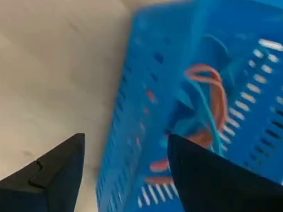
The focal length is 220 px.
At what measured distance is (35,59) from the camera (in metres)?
0.099

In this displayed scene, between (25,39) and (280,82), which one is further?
(280,82)

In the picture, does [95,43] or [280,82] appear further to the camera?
[280,82]

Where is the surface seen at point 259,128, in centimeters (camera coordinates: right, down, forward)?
(7.6, 1.5, 15.7)

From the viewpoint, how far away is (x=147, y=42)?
0.097 metres

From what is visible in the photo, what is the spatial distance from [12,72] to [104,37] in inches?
1.86

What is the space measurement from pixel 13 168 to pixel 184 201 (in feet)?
0.320

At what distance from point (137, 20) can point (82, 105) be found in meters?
0.054

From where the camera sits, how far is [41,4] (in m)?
0.089

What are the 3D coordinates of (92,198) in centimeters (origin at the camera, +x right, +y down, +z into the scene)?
(-3.8, 7.2, 16.9)

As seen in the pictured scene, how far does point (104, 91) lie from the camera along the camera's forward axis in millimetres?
126

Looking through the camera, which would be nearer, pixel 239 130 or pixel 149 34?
pixel 149 34

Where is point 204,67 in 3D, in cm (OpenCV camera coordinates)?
(3.7, -2.3, 13.8)

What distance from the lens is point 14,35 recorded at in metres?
0.090

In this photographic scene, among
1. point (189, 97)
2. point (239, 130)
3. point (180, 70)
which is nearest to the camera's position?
point (180, 70)

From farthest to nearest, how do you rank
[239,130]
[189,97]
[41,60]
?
[239,130], [189,97], [41,60]

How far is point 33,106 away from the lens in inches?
4.33

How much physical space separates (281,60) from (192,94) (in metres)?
0.056

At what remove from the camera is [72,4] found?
0.095 m

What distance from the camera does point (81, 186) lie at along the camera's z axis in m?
0.157

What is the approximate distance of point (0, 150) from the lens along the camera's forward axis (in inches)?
4.47

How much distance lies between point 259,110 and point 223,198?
10.6 cm

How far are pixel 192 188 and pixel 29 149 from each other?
0.297ft
